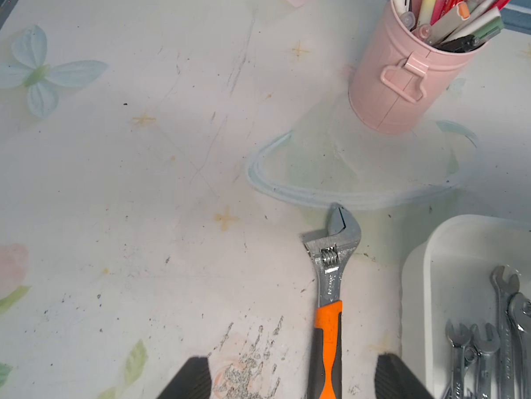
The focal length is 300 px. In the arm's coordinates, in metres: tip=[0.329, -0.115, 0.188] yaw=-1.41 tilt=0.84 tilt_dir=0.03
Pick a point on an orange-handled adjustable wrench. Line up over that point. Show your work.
Orange-handled adjustable wrench: pixel (329, 320)
Going straight down, the gripper lands at: (263, 325)
Gap right in the picture ≈ 0.056 m
Gap up in the picture ≈ 0.004 m
Picture right, in the arm's axes = (cos(yaw), sin(yaw)) = (cos(-1.41), sin(-1.41)) = (0.160, -0.987)
Picture up, in the arm's axes = (-sin(yaw), cos(yaw)) = (0.987, 0.160)
Move = gap right * picture right + gap up * picture up = 0.056 * (0.160, -0.987) + 0.004 * (0.987, 0.160) = (0.013, -0.055) m
Goal = tip + move = (0.329, -0.115) + (0.013, -0.055) = (0.342, -0.170) m
Distance to move = sqrt(0.013^2 + (-0.055)^2) = 0.057 m
Lined up before the move (within 0.02 m)? 0.057 >= 0.02, so no
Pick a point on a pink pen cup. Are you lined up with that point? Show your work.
Pink pen cup: pixel (405, 76)
Going straight down, the gripper lands at: (263, 325)
Gap right in the picture ≈ 0.117 m
Gap up in the picture ≈ 0.196 m
Picture right, in the arm's axes = (cos(yaw), sin(yaw)) = (cos(-1.41), sin(-1.41)) = (0.160, -0.987)
Picture up, in the arm's axes = (-sin(yaw), cos(yaw)) = (0.987, 0.160)
Move = gap right * picture right + gap up * picture up = 0.117 * (0.160, -0.987) + 0.196 * (0.987, 0.160) = (0.212, -0.084) m
Goal = tip + move = (0.329, -0.115) + (0.212, -0.084) = (0.541, -0.199) m
Distance to move = sqrt(0.212^2 + (-0.084)^2) = 0.228 m
Lined up (within 0.02 m)? 0.228 >= 0.02, so no
